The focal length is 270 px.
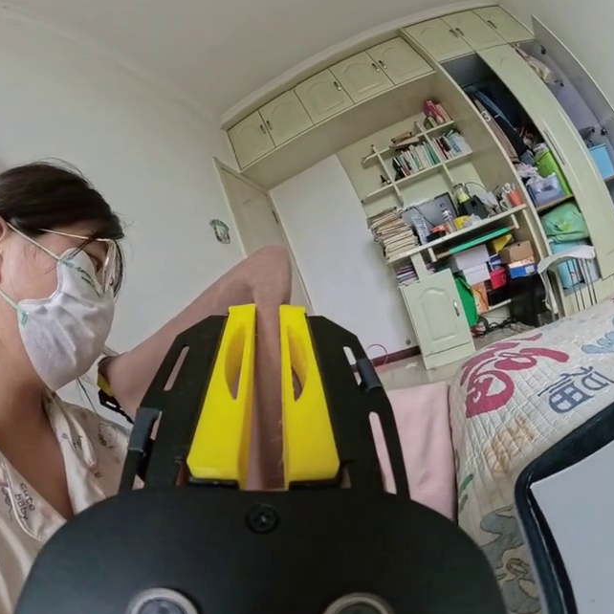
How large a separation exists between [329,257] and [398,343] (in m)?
1.497

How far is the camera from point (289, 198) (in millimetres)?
3934

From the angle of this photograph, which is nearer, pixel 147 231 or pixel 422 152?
pixel 147 231

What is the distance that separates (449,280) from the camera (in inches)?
99.53

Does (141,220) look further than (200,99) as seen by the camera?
No

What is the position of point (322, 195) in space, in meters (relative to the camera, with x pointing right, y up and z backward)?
(0.257, 1.601, -3.733)

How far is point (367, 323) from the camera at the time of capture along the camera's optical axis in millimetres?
3643

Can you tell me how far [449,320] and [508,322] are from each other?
3.297 feet

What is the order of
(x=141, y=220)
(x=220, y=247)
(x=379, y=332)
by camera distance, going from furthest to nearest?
1. (x=379, y=332)
2. (x=220, y=247)
3. (x=141, y=220)

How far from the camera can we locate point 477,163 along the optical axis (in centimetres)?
274.0

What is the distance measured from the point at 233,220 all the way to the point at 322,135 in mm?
1681

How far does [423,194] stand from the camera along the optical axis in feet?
10.438

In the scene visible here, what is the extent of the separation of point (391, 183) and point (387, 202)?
0.261 meters

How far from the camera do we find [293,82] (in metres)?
2.894

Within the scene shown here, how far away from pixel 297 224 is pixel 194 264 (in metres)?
2.193

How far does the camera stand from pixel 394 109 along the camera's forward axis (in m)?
2.917

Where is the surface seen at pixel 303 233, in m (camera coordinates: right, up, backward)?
(-0.034, 1.071, -3.884)

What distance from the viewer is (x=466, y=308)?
8.739 ft

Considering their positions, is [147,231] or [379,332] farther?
[379,332]

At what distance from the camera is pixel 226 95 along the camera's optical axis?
2.890m

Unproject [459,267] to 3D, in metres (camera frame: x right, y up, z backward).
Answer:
(1.696, 0.436, -2.753)

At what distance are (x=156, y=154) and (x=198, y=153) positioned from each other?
0.705 m

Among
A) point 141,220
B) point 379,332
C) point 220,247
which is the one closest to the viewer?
point 141,220
